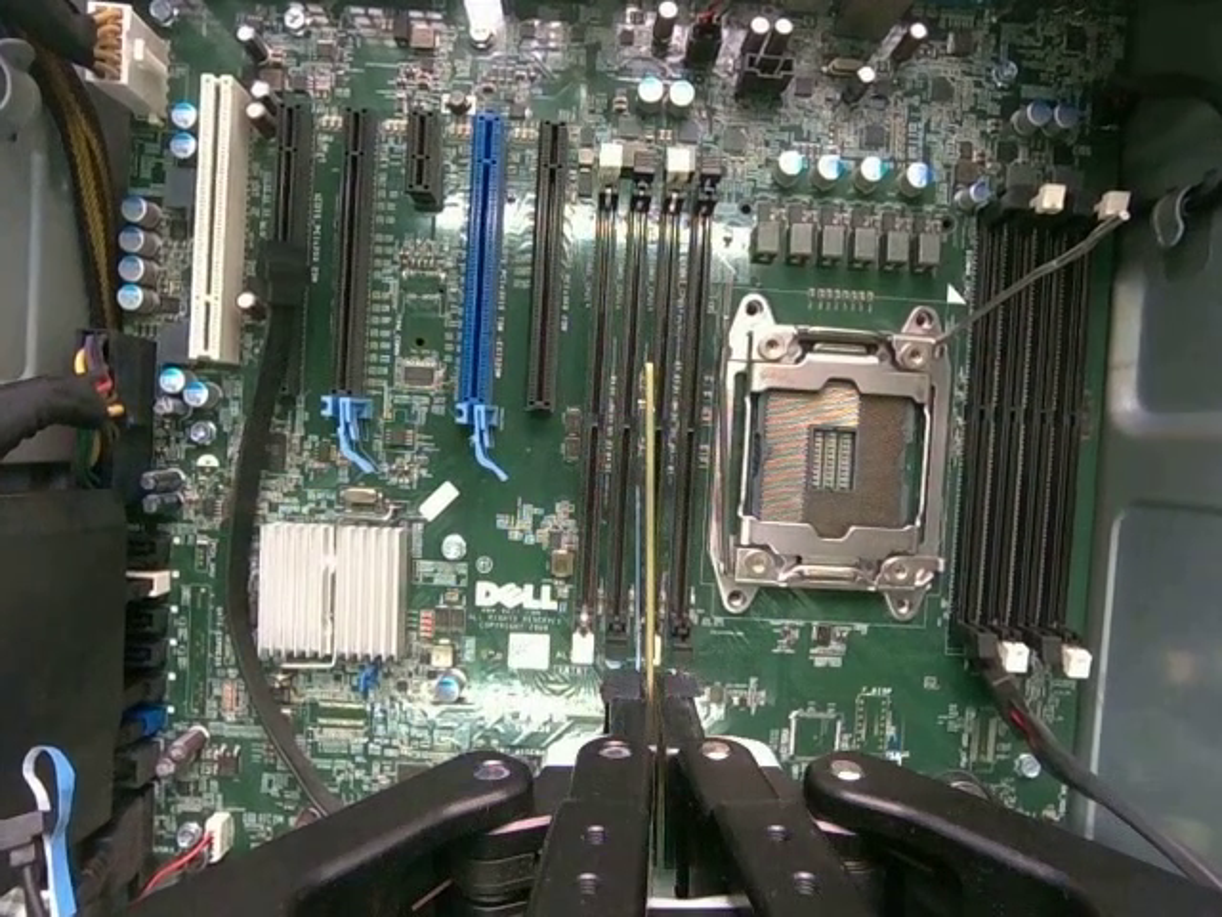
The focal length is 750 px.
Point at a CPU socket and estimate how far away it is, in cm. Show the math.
Pixel: (833, 419)
Endpoints: (825, 587), (836, 330)
Size in pixels = √((836 − 825)² + (587 − 330)²) = 257 px
Real size ≈ 8.3 cm
Distance = focal length × real size ÷ size in pixels = 750 × 8.3 ÷ 257 = 24.2 cm
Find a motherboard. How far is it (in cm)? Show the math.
Pixel: (634, 402)
Endpoints: (159, 426), (1096, 426)
Size in pixels = 1096 − 159 = 937 px
Real size ≈ 30.8 cm
Distance = focal length × real size ÷ size in pixels = 750 × 30.8 ÷ 937 = 24.7 cm
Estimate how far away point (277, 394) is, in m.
0.228
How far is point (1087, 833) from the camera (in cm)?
24.8
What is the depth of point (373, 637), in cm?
23.8
